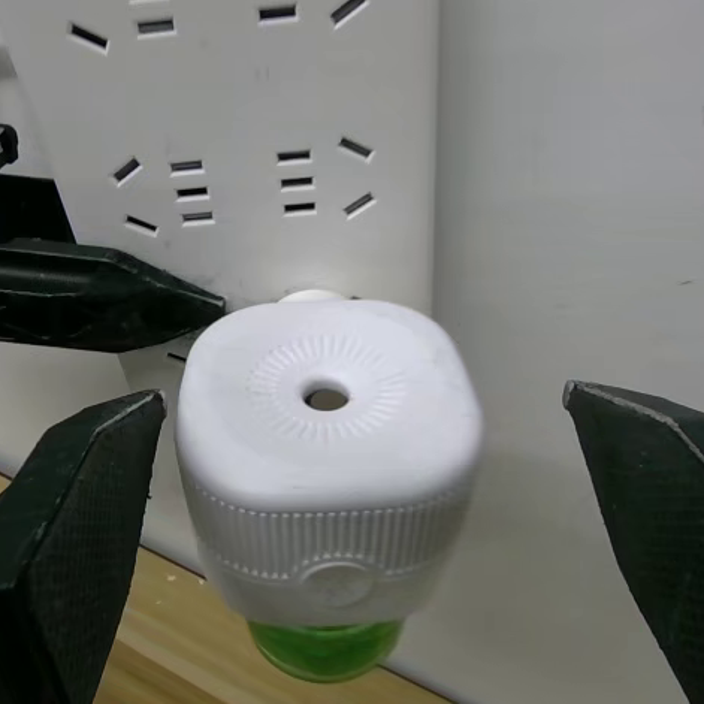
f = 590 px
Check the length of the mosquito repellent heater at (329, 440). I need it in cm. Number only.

8.1

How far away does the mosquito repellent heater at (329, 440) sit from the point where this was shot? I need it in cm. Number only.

9.4

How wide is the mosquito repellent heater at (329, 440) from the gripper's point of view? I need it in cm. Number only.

4.8

